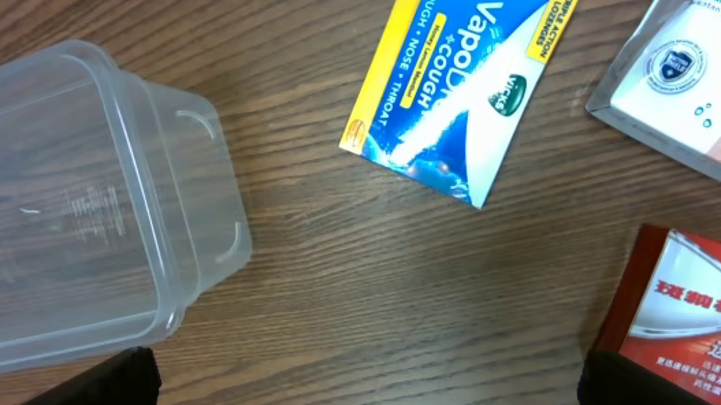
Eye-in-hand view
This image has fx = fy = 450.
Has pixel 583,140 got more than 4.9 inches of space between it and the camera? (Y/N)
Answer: Y
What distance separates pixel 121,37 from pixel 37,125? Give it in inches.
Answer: They're about 3.7 inches apart.
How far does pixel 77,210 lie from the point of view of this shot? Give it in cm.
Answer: Close to 31.3 centimeters.
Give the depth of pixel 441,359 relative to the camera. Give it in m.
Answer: Looks like 0.263 meters.
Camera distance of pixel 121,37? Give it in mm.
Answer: It's 290 millimeters away.
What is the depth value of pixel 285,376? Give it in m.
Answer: That's 0.289 meters.
